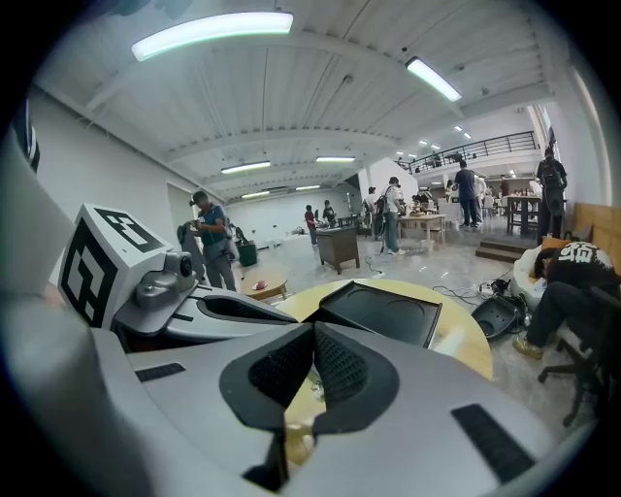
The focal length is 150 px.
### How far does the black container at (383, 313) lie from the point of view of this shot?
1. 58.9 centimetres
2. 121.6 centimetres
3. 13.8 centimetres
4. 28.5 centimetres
4.

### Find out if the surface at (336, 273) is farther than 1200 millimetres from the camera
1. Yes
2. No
1.

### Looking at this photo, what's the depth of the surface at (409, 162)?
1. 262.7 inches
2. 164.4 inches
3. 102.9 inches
2.

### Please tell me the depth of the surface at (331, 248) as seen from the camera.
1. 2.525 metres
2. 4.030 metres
1.

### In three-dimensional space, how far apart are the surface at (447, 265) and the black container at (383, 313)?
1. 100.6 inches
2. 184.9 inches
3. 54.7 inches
1.

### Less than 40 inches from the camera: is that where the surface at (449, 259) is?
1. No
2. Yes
1.

